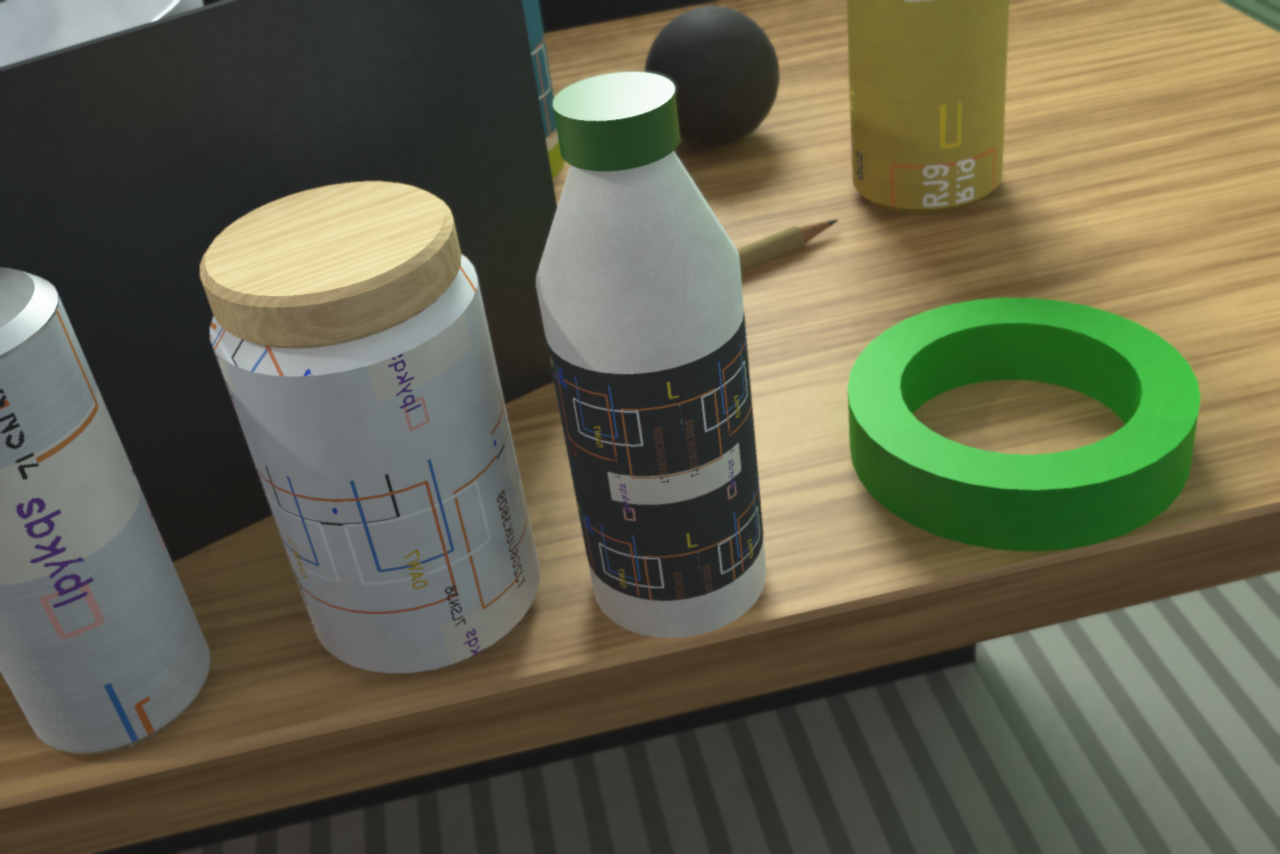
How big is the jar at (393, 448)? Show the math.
Actual size ≈ 13.9 cm
Edges: (302, 192), (468, 657)
Size in pixels = sqrt((468 - 302)^2 + (657 - 192)^2) = 494 px
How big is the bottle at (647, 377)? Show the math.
Actual size ≈ 16.2 cm
Edges: (619, 73), (671, 637)
Size in pixels = sqrt((671 - 619)^2 + (637 - 73)^2) = 566 px
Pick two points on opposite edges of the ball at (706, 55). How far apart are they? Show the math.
Actual size ≈ 6.5 cm
Edges: (683, 13), (749, 133)
Size in pixels = sqrt((749 - 683)^2 + (133 - 13)^2) = 137 px
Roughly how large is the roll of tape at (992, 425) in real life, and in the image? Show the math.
Actual size ≈ 10.5 cm
Edges: (849, 425), (1196, 425)
Size in pixels = 1196 - 849 = 347 px
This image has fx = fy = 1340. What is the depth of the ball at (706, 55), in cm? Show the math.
Distance = focal length * actual size / size in pixels = 1340 * 6.5 / 137 = 63.6 cm
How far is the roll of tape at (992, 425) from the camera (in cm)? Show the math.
Distance = focal length * actual size / size in pixels = 1340 * 10.5 / 347 = 40.5 cm
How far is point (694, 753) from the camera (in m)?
1.438
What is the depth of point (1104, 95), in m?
0.670
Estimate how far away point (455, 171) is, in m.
0.453
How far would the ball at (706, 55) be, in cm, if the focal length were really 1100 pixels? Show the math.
Distance = focal length * actual size / size in pixels = 1100 * 6.5 / 137 = 52.2 cm
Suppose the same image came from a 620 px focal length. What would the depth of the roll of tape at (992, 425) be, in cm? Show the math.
Distance = focal length * actual size / size in pixels = 620 * 10.5 / 347 = 18.8 cm
